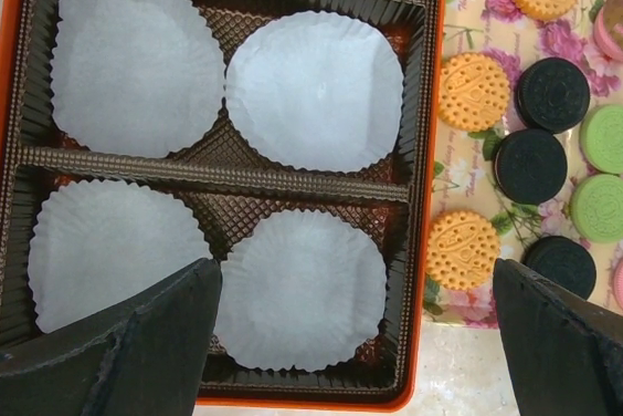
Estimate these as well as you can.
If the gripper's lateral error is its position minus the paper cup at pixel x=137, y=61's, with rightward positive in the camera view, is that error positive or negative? positive
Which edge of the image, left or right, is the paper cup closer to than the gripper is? left
